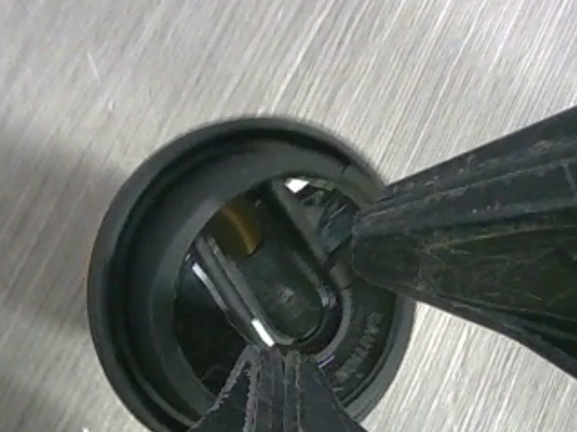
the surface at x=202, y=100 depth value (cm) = 27.0
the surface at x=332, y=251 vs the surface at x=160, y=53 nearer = surface at x=332, y=251
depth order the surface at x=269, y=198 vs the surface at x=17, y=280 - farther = surface at x=17, y=280
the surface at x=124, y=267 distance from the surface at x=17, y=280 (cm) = 8.5
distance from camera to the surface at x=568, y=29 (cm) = 35.2
